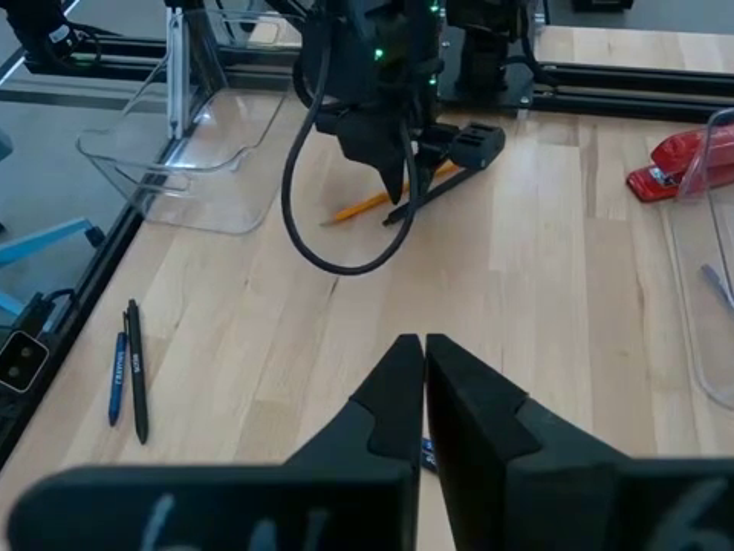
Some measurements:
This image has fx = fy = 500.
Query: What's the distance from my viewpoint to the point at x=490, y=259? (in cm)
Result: approximately 49.0cm
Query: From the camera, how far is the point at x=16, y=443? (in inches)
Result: approximately 17.0in
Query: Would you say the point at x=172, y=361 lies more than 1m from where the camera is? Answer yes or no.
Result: no
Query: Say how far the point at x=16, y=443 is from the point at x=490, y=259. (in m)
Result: approximately 0.454m
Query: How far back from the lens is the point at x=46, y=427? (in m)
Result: approximately 0.433m
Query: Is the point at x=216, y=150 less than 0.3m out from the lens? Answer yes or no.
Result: no
